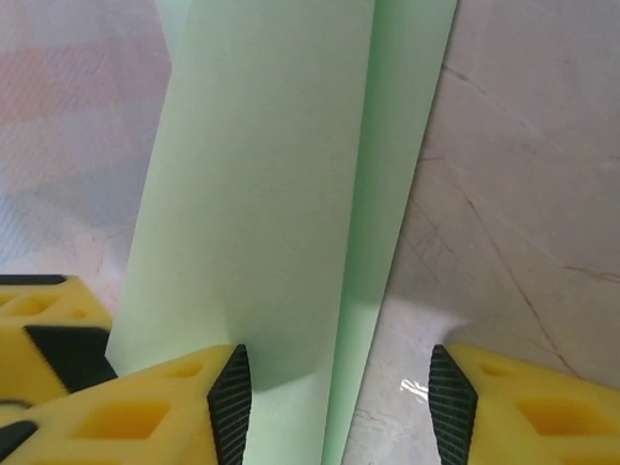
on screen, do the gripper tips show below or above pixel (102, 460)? Above.
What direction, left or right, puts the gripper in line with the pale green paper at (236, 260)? Left.
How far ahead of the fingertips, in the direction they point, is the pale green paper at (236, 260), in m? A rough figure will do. Roughly 0.01 m.
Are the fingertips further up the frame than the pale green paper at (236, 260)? No.
